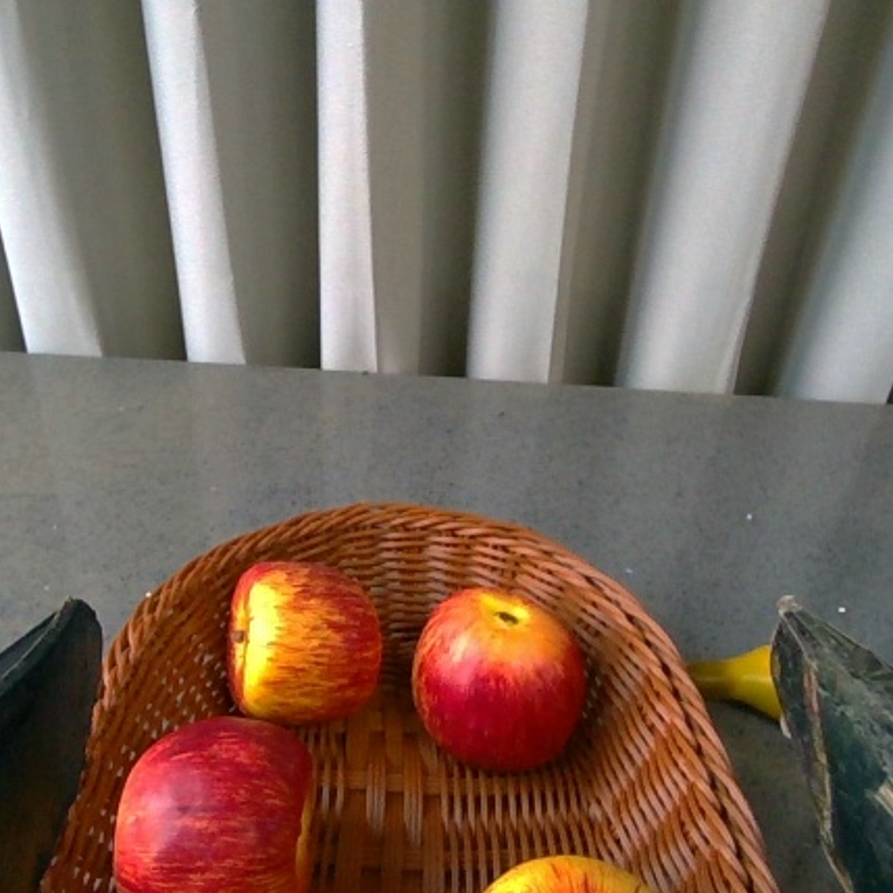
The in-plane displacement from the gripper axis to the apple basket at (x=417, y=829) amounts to 17 mm right and 219 mm down.
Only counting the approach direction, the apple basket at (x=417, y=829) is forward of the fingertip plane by 131 mm.
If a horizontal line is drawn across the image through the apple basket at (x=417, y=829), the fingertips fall above it.
